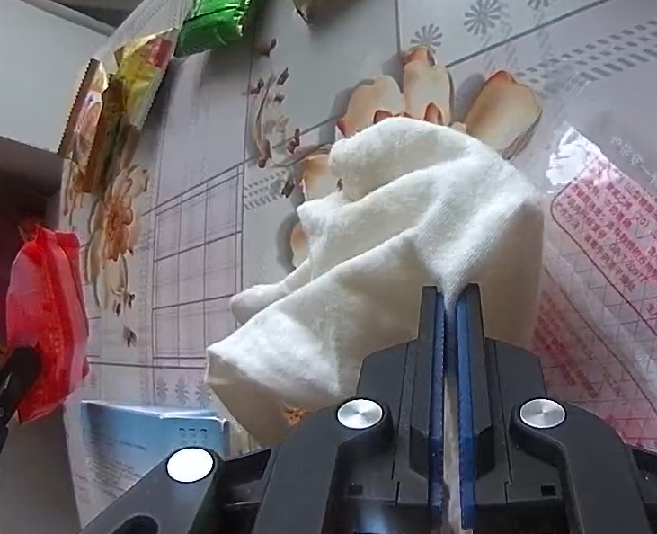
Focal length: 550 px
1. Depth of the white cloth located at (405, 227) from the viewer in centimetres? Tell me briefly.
Around 14.5 cm.
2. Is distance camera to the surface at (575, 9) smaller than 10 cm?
Nope
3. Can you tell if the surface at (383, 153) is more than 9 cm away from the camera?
Yep
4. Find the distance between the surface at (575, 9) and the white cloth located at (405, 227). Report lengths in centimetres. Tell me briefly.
Close to 8.7 cm.
